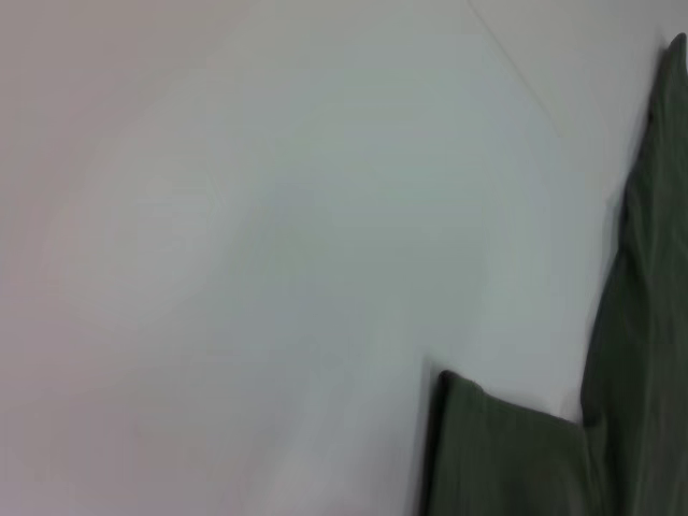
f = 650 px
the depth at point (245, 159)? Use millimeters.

around 192 millimeters

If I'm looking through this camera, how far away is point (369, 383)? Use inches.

around 8.0 inches

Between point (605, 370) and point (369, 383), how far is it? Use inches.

around 6.3 inches

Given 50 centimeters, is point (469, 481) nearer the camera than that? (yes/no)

yes

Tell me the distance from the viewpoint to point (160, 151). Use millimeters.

around 172 millimeters

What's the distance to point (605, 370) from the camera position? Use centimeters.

around 31.1 centimeters

